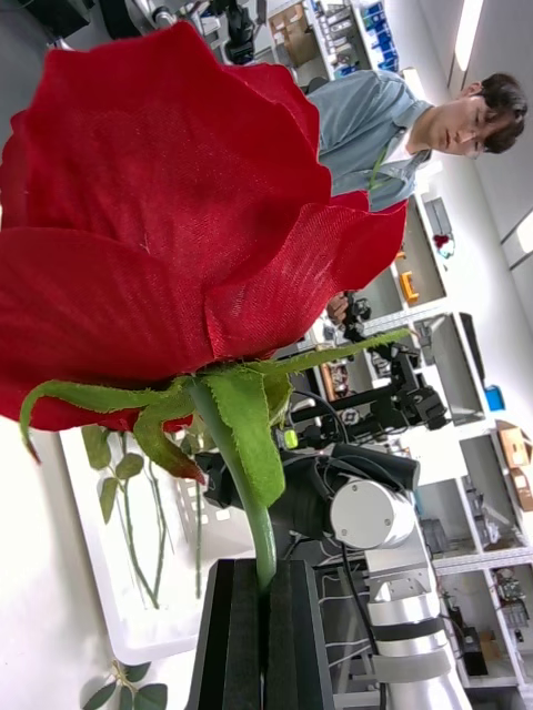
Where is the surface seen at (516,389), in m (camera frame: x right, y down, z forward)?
(2.931, 0.404, 5.015)

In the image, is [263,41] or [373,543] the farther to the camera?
[263,41]

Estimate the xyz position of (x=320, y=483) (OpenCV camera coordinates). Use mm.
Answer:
(60, 138, 469)

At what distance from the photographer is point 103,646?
1.665 feet

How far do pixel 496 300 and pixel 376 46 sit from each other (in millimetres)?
3385

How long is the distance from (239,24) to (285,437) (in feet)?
5.117

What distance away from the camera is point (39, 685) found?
42.4 centimetres

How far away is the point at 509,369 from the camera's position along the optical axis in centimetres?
504.9

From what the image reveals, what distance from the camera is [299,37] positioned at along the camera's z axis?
17.791ft

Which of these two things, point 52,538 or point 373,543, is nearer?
point 373,543

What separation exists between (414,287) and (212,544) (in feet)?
16.899

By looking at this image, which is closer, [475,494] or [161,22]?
[161,22]

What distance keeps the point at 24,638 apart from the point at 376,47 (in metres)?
6.431

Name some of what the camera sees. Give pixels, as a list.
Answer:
- big bloom (167, 223)

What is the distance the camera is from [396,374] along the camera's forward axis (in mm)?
1096

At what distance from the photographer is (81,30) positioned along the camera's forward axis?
2.503m

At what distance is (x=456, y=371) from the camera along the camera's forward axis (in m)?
5.188

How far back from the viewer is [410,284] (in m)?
5.326
